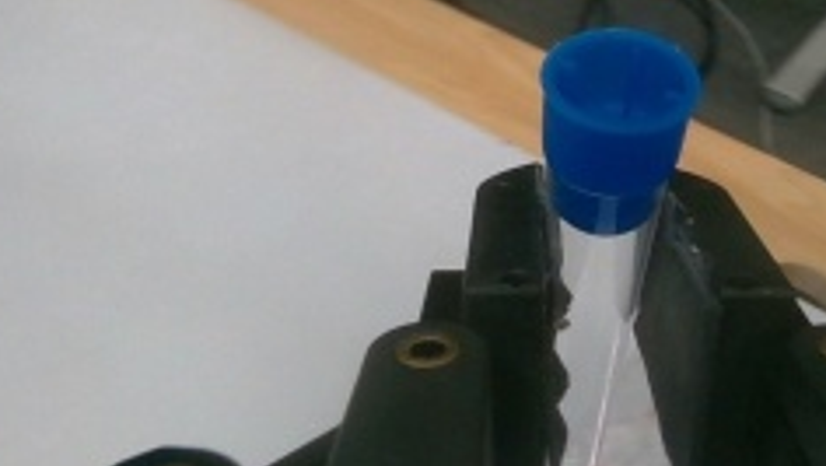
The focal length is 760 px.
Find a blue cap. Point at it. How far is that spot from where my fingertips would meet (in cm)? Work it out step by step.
Where the fingertips would meet: at (580, 236), depth ≈ 11.2 cm
Blue cap: at (617, 124), depth ≈ 6.6 cm
Forward = object depth - fingertip depth = 6.6 - 11.2 = -4.6 cm
Right of the fingertips ≈ 0.0 cm
Down from the fingertips ≈ -1.2 cm
Total distance = √(forward² + right² + down²) = √((-4.6)² + 0.0² + (-1.2)²) = 4.8 cm
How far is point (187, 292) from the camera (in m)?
0.30
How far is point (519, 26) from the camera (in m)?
1.52
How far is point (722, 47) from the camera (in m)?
1.51
